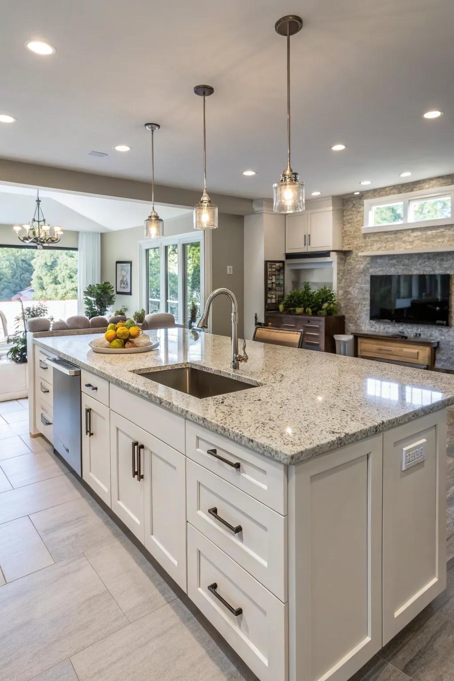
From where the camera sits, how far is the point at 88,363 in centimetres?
234

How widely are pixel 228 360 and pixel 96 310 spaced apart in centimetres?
724

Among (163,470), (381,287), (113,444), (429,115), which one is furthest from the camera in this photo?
(381,287)

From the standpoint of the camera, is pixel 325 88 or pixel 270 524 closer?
pixel 270 524

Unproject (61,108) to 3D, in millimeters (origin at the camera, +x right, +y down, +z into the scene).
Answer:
(-1166, -1636, 2961)

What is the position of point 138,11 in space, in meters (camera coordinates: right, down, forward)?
(-0.40, -1.50, 1.91)

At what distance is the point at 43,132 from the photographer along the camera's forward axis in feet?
11.3

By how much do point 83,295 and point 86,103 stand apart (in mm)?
7065

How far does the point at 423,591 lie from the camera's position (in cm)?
156

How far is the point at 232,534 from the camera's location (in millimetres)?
1317

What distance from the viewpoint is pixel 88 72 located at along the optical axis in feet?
8.09

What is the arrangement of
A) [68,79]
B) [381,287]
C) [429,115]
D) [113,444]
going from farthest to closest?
[381,287]
[429,115]
[68,79]
[113,444]

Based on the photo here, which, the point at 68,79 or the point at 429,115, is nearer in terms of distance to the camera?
the point at 68,79

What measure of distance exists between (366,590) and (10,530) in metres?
1.89

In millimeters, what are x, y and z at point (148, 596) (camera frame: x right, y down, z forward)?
(-334, 1089, 1780)

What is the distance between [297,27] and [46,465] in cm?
312

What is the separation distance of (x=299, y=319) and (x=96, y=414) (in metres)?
4.30

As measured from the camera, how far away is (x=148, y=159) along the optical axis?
4199 mm

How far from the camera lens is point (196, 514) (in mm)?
1488

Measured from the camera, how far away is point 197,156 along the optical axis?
13.5 feet

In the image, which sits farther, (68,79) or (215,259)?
(215,259)

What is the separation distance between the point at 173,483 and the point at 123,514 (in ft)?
2.05

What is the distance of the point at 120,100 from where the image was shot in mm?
2836
